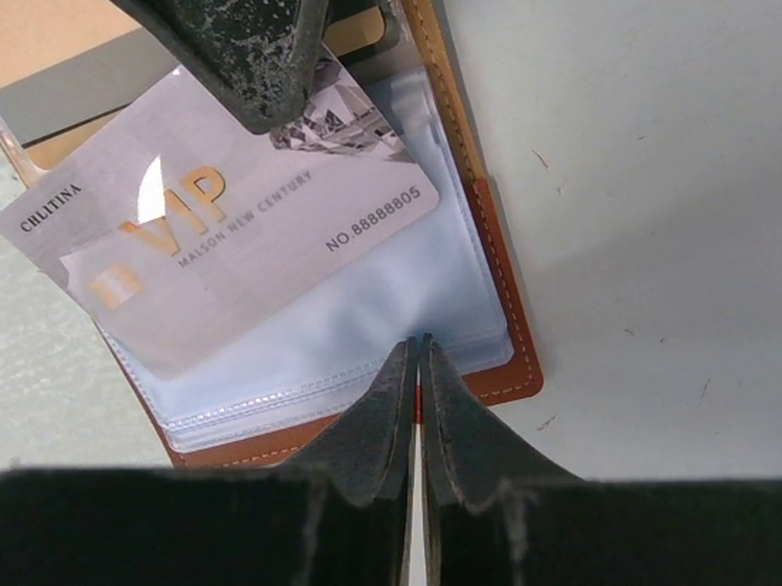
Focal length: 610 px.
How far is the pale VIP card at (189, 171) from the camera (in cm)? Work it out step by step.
Real span: about 5.4 cm
Edge pixels: (136, 101), (288, 303)
Span in the image = sqrt((288 - 136)^2 + (303 - 101)^2) = 253 px
Depth = focal length * real span / span in the image = 610 * 5.4 / 253 = 13.0 cm
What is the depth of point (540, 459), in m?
0.079
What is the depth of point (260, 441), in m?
0.162
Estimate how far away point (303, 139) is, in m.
0.127
